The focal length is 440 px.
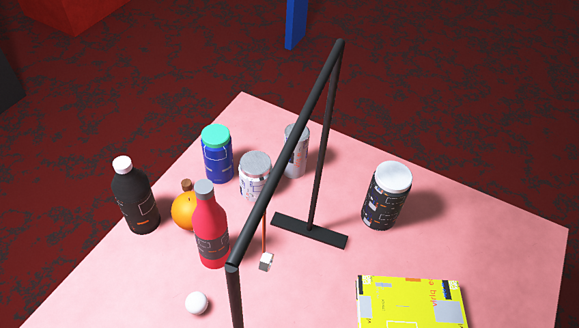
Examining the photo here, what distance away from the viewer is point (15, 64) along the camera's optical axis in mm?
2230

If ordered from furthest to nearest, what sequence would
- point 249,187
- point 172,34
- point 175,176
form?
point 172,34
point 175,176
point 249,187

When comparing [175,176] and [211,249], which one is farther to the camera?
[175,176]

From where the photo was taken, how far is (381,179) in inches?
31.89

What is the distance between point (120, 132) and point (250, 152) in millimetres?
1281

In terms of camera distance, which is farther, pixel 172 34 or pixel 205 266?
pixel 172 34

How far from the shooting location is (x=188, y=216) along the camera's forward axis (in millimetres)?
841

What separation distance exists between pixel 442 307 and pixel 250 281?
35.6 cm

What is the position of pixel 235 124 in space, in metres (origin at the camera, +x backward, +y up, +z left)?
(-1.085, 0.097, 0.135)

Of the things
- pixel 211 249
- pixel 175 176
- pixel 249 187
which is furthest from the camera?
pixel 175 176

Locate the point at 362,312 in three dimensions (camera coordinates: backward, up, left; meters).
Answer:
(-0.777, -0.264, -0.129)

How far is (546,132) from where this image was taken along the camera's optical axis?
2.12m

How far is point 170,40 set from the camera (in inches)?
95.30

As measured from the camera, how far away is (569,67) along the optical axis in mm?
2455

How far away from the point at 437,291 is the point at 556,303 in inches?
9.41

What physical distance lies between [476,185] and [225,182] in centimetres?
132.9

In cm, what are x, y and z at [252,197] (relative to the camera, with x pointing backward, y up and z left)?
(-92.3, -7.0, 7.9)

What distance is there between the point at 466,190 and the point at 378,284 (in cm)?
34.1

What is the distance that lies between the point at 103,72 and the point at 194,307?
1809mm

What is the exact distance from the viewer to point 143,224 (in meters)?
0.85

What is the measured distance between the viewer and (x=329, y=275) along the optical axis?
84.6 centimetres

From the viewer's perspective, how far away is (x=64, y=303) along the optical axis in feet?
2.58

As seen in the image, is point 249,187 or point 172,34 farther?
point 172,34
